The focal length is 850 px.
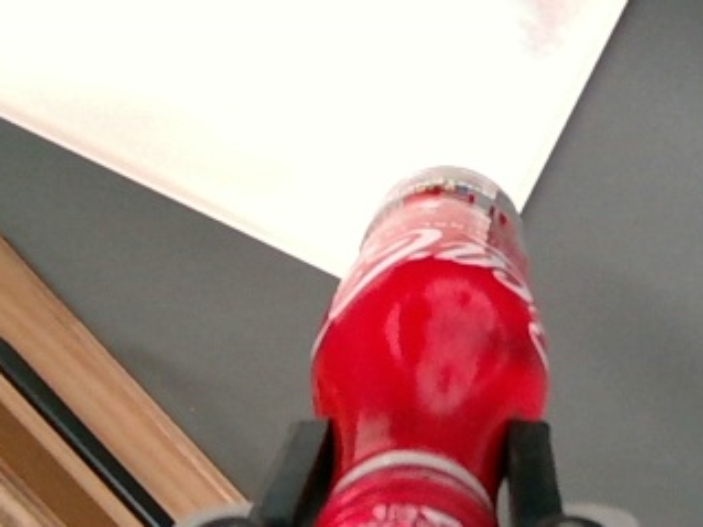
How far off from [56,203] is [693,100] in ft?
1.306

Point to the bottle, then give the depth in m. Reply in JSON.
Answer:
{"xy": [419, 386], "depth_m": 0.138}

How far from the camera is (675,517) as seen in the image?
1.835 feet

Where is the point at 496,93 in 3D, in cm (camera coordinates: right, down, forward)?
(8.8, -10.3, 50.2)

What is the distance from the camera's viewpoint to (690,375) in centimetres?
53.3

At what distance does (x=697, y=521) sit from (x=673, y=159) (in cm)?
24.5

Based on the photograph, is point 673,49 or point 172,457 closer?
point 673,49

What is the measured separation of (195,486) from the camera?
1.769 feet

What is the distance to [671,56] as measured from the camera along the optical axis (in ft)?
1.585

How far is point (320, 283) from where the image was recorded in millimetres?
546

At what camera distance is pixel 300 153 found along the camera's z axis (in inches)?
20.68

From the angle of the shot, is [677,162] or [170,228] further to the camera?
[170,228]

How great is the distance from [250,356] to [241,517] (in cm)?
44.5

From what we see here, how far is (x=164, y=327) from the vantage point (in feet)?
1.854

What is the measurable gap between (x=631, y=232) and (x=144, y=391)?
323 mm

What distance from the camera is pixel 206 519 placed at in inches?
4.72

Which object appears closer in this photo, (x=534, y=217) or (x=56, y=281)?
(x=534, y=217)

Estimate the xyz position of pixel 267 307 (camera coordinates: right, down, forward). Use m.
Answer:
(-0.051, 0.027, 0.554)
